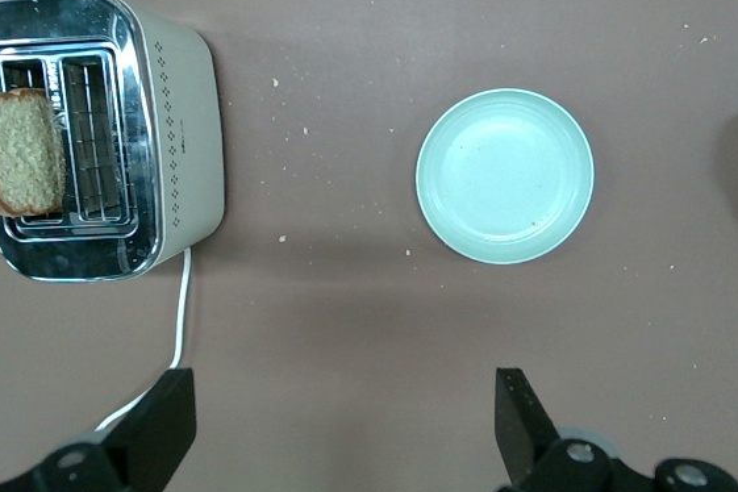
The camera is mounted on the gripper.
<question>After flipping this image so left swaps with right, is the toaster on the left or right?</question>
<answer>right</answer>
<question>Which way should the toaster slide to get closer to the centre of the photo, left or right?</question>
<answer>right</answer>
